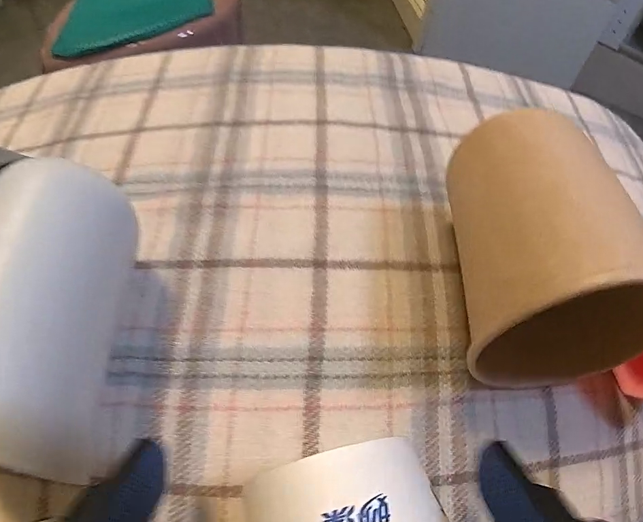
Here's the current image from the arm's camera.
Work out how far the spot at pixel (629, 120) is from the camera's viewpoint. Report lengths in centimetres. 131.1 centimetres
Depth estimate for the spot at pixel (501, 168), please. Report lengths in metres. 0.137 metres
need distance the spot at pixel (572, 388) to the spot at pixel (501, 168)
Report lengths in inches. 4.1 inches
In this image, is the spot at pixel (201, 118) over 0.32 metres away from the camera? No
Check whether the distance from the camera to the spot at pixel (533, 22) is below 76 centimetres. No
